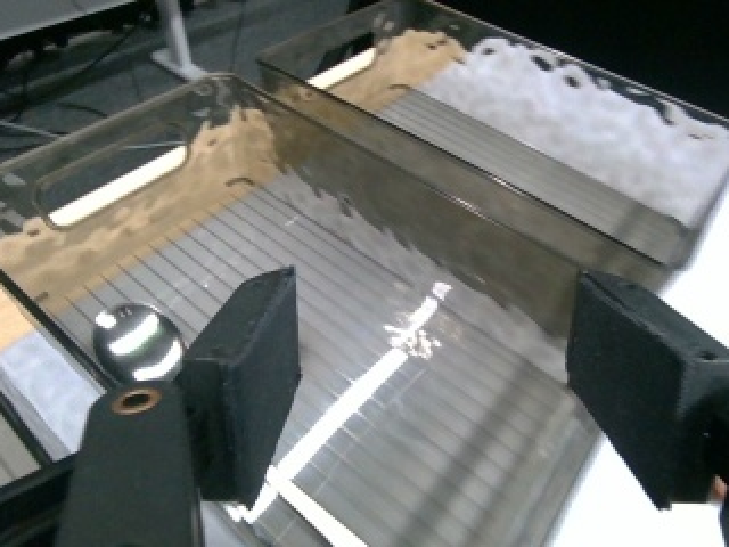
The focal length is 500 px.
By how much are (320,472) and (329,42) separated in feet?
0.903

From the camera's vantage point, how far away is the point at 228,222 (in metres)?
0.310

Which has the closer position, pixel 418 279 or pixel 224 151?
pixel 418 279

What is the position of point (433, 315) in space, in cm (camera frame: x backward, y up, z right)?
(-27.0, -2.3, 3.8)

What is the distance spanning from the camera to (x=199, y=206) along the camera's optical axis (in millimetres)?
315

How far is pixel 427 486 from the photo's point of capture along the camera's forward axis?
0.214 metres

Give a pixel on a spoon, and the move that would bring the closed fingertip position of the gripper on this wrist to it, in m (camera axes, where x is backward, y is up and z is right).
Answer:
[137,340], offset (-0.116, -0.023, -0.118)

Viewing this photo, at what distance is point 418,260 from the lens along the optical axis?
28.0 centimetres

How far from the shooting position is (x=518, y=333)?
0.260 metres

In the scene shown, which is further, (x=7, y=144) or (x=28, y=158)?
(x=7, y=144)

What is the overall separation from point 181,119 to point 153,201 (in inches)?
1.96

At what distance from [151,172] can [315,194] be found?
0.302 ft

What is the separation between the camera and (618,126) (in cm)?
32.3

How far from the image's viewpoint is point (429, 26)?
375mm

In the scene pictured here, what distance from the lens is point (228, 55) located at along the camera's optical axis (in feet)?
5.717

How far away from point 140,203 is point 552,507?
0.262m

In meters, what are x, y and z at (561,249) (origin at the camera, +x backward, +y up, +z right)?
(-0.222, 0.011, 0.091)

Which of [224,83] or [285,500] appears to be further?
[224,83]
